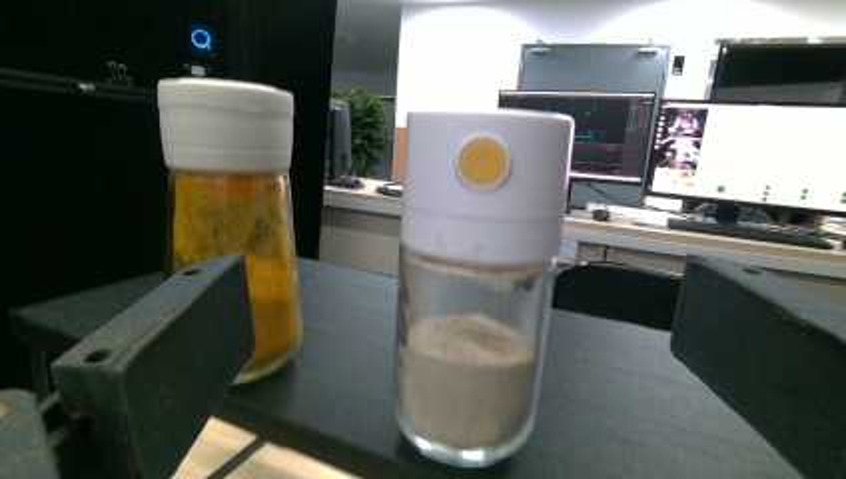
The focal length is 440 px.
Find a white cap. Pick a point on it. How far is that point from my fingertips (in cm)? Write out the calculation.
Where the fingertips would meet: at (456, 272), depth: about 11.2 cm
White cap: at (228, 126), depth: about 19.8 cm
Forward = object depth - fingertip depth = 19.8 - 11.2 = 8.6 cm
Right of the fingertips: about -9.7 cm
Down from the fingertips: about -6.0 cm
Distance = sqrt(forward^2 + right^2 + down^2) = sqrt(8.6^2 + (-9.7)^2 + (-6.0)^2) = 14.3 cm
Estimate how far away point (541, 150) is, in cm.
14.5
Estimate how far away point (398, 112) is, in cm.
451.2
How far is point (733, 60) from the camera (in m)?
3.13
